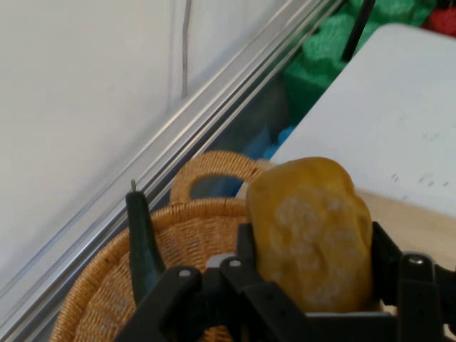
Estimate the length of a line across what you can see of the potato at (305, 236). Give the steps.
True span ≈ 4.4 cm
Edge pixels: (254, 240), (372, 231)
Span in the image = √((372 - 254)² + (240 - 231)²) = 118 px
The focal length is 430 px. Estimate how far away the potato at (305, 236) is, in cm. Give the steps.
Depth = focal length × true span / span in the image = 430 × 4.4 / 118 = 16.0 cm
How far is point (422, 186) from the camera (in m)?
0.48
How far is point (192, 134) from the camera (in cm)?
61.8
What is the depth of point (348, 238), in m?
0.15
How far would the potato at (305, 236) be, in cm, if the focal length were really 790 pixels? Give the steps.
Depth = focal length × true span / span in the image = 790 × 4.4 / 118 = 29.5 cm
